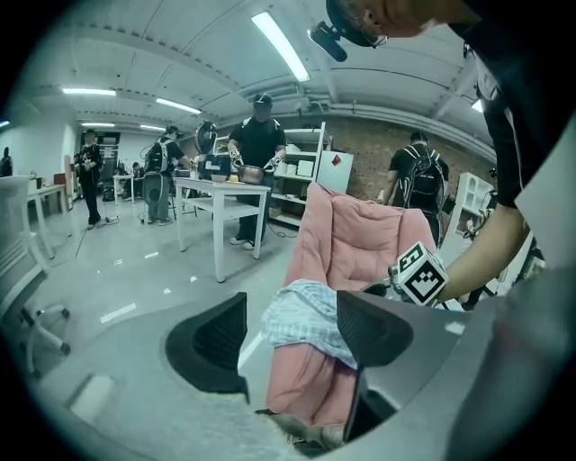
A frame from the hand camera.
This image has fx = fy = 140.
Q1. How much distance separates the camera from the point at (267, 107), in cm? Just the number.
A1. 114.2

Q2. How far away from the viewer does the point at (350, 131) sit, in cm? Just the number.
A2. 244.1

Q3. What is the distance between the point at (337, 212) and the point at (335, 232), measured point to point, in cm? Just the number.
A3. 9.3

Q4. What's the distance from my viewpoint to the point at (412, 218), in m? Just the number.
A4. 0.548

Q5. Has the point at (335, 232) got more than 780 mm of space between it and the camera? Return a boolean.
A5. False

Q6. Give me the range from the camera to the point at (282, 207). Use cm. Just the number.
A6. 297.4

